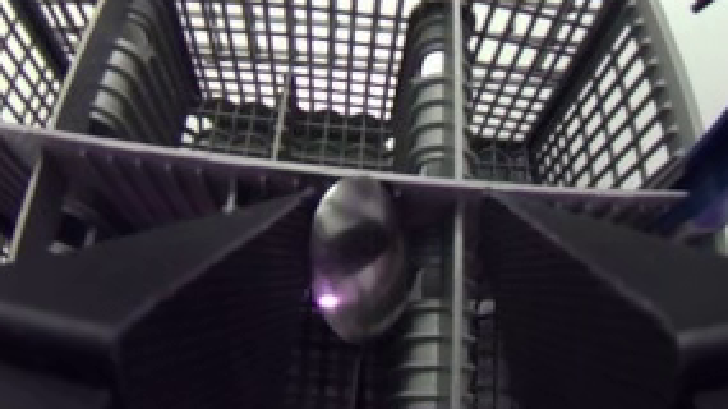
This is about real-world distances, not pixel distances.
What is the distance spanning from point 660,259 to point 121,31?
0.507 ft

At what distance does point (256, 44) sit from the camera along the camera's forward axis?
195 millimetres

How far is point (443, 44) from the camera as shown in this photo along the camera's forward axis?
157 millimetres

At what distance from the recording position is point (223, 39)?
19.5cm

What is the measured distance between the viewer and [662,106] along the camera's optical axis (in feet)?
0.453

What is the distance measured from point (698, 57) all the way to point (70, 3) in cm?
31.8

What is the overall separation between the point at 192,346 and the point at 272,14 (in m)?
0.152

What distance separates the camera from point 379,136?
23.3 centimetres

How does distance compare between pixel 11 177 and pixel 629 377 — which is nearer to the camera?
pixel 629 377

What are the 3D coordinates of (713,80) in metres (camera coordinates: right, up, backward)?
(0.198, 0.061, -0.280)

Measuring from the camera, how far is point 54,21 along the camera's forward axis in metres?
0.188

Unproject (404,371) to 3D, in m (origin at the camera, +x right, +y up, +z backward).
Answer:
(0.009, -0.038, -0.128)

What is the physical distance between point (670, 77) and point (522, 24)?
0.217 feet

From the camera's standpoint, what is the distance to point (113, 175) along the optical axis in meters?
0.131

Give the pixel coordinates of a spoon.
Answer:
(351, 267)

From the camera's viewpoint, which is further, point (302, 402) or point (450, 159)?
point (302, 402)

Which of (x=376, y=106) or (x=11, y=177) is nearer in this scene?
(x=11, y=177)

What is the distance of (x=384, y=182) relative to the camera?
0.397 ft
